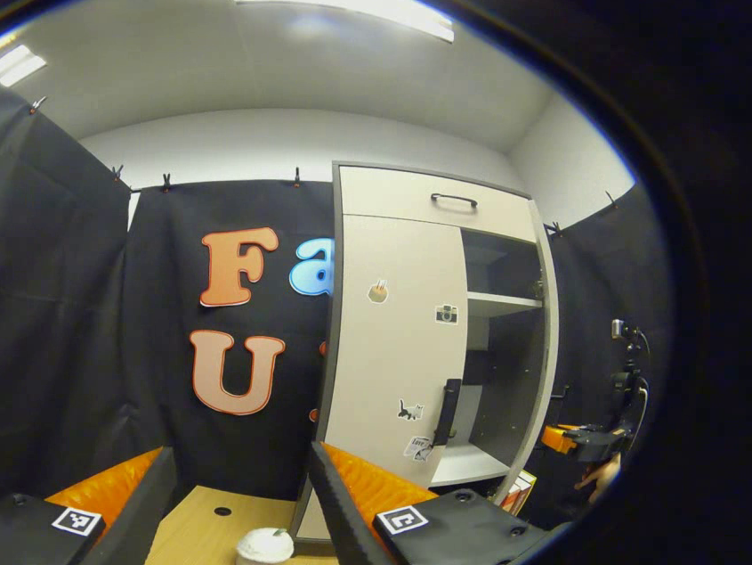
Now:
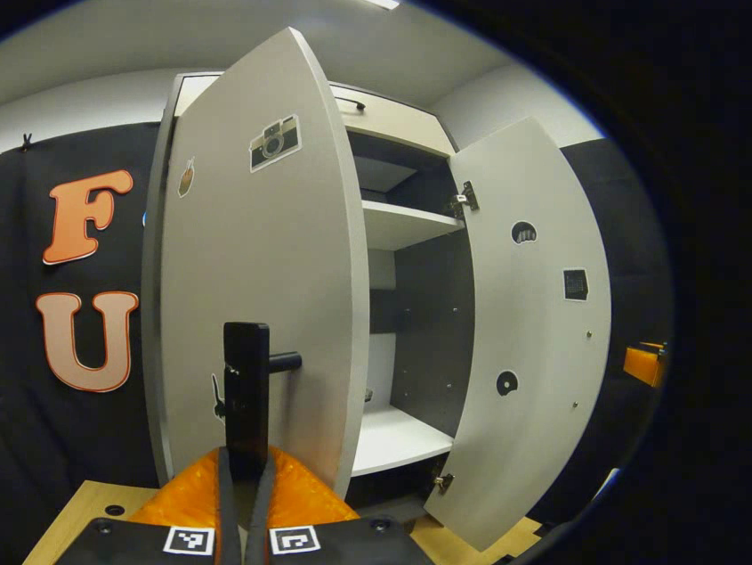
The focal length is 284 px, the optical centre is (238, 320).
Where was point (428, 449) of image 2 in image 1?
[488, 473]
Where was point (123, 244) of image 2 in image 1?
[273, 297]
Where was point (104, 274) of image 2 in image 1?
[255, 320]
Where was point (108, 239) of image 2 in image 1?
[259, 291]
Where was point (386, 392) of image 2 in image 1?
[468, 432]
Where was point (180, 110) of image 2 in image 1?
[355, 212]
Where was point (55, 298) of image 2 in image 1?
[209, 335]
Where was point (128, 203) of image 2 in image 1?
[275, 261]
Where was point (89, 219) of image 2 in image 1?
[242, 271]
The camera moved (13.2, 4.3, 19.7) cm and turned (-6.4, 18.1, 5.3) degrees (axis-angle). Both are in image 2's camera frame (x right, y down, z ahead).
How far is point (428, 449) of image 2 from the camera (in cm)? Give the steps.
Same point in image 1: (488, 473)
Lens distortion: too large to triangulate
Estimated depth ≈ 35.3 cm
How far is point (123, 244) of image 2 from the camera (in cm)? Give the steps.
Same point in image 1: (273, 297)
Lens distortion: too large to triangulate
Estimated depth ≈ 72.2 cm
